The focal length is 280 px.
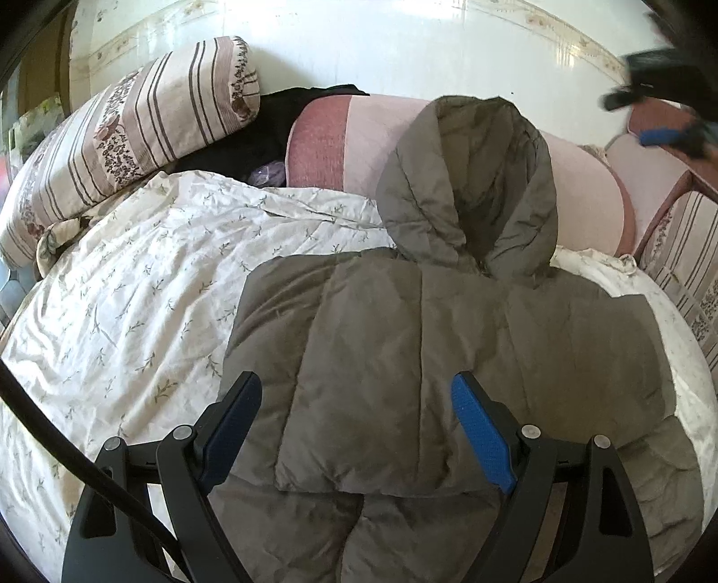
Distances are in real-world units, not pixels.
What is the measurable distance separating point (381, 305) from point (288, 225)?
0.833 feet

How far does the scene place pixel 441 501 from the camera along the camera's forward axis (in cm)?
12.8

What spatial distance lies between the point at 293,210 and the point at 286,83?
0.414 metres

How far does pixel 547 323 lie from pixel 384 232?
263 millimetres

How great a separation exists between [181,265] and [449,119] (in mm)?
394

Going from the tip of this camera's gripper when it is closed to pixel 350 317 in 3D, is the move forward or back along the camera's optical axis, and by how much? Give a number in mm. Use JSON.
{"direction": "forward", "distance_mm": 54}

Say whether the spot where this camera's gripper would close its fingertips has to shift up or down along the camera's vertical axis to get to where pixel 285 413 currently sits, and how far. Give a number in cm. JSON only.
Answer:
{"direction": "down", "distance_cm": 2.9}

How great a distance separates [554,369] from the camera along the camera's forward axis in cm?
16.5

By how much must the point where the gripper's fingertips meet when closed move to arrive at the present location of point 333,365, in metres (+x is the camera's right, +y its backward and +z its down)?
(-0.014, -0.031, 0.004)

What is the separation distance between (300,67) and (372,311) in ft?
2.166

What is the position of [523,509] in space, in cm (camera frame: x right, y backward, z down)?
(3.7, -4.0, 4.7)

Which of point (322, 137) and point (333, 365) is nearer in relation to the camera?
point (333, 365)

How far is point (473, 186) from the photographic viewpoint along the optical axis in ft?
1.153

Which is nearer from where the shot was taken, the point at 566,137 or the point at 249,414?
the point at 249,414

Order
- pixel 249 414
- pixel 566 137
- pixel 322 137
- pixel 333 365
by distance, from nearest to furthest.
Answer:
pixel 249 414 < pixel 333 365 < pixel 322 137 < pixel 566 137

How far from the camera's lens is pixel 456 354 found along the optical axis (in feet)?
0.555

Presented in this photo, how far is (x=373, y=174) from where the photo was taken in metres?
0.393

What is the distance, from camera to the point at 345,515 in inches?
4.80

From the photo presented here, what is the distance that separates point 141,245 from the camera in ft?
1.066

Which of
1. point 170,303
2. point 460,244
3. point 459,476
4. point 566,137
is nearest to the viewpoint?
point 459,476

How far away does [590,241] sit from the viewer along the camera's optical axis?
422mm

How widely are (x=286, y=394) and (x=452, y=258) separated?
22.1cm

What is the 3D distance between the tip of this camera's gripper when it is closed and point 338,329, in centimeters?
5.2

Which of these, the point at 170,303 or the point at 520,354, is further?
the point at 170,303

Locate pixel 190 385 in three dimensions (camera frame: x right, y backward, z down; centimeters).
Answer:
(-14.4, -19.9, 7.3)

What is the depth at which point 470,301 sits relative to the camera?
19.9 cm

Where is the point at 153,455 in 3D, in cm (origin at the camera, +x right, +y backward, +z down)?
(-6.1, -5.6, 4.7)
